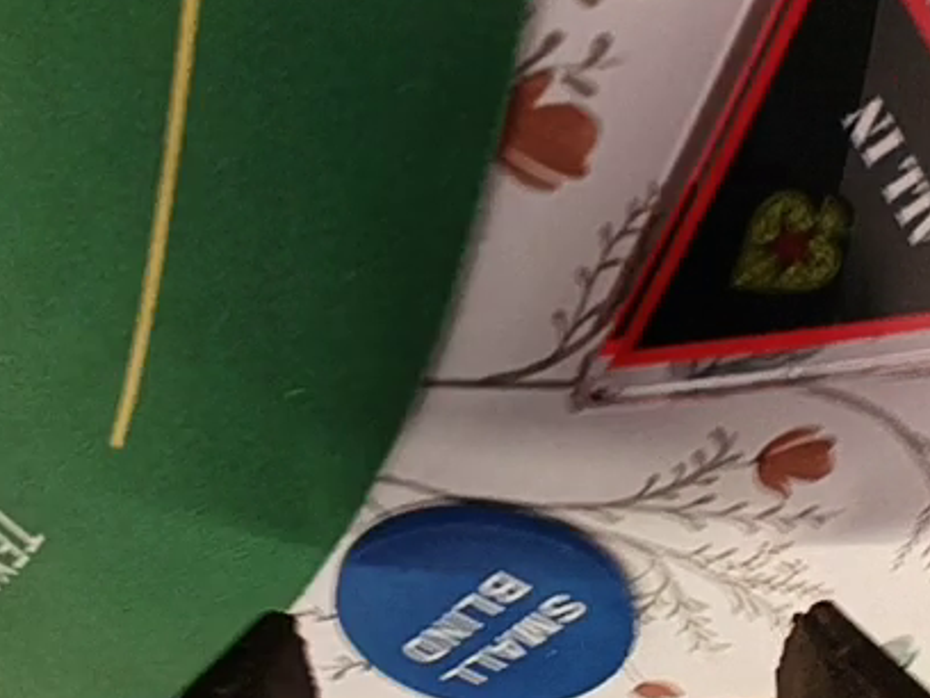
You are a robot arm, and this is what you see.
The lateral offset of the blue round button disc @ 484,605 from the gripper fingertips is 0.9 centimeters to the left.
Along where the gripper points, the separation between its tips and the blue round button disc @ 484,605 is 1.5 centimeters.
